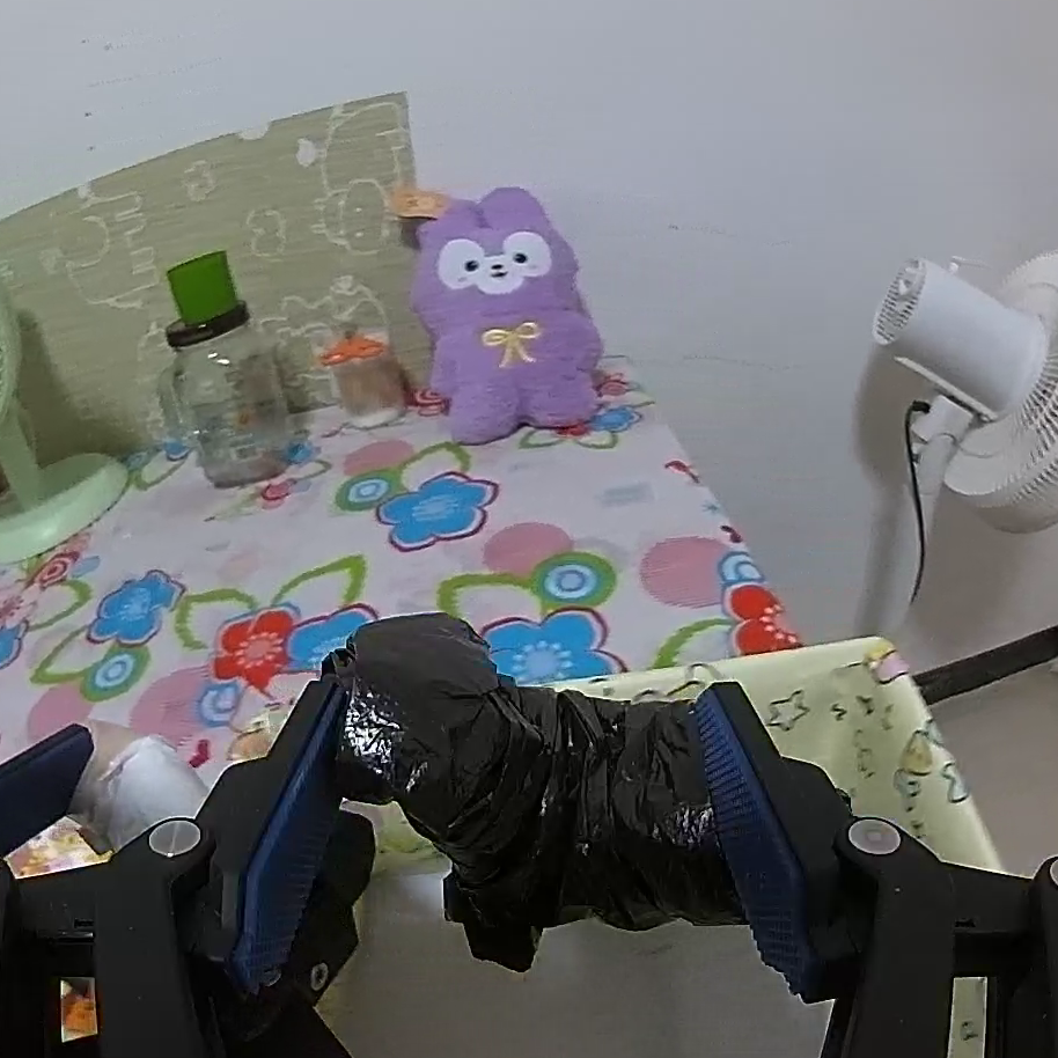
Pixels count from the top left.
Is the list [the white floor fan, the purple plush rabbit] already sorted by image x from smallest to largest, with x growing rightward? no
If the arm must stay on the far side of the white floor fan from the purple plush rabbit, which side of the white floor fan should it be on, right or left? right
